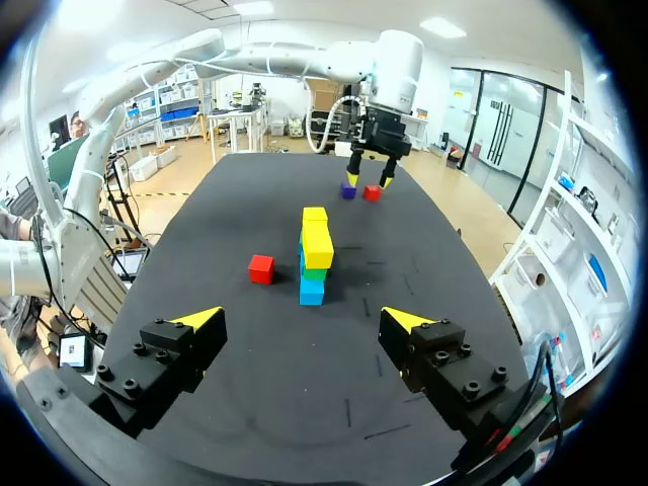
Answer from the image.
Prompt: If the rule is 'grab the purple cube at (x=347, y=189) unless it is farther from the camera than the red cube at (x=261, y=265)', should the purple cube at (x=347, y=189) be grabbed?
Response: no

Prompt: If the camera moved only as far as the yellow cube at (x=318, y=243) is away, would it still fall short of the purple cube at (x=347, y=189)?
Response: yes

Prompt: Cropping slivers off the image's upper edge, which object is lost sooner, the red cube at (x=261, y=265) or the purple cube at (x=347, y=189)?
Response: the purple cube

